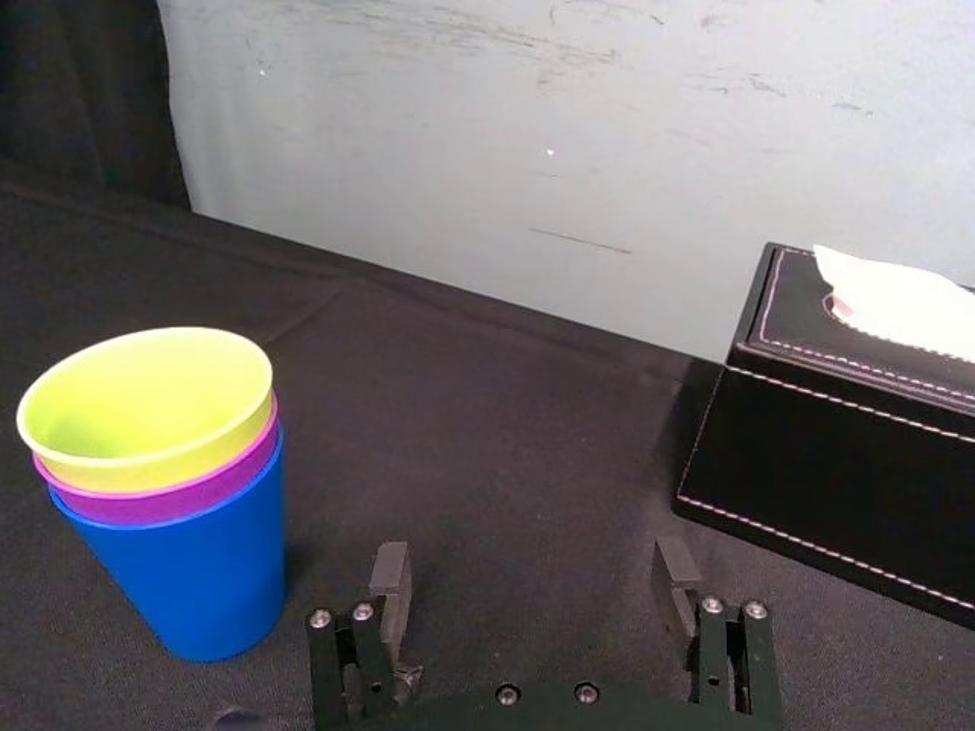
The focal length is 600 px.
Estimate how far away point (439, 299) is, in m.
0.439
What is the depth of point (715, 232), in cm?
60.1
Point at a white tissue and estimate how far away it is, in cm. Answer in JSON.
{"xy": [899, 299], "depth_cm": 24.8}
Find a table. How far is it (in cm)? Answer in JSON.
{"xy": [503, 411], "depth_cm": 33.9}
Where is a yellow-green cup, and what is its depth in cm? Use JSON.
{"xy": [147, 404], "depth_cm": 19.4}
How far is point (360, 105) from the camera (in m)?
0.714
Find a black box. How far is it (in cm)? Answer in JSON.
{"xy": [853, 457], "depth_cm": 23.0}
